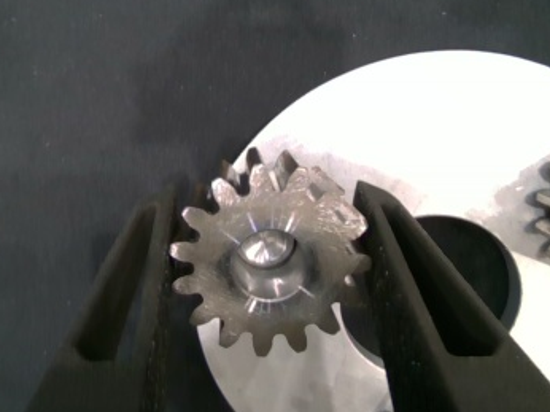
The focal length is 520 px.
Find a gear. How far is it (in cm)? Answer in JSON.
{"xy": [277, 261], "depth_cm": 10.8}
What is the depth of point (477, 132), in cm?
13.7
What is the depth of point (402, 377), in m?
0.090
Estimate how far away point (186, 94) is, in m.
0.150
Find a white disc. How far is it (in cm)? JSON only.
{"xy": [439, 126], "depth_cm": 13.8}
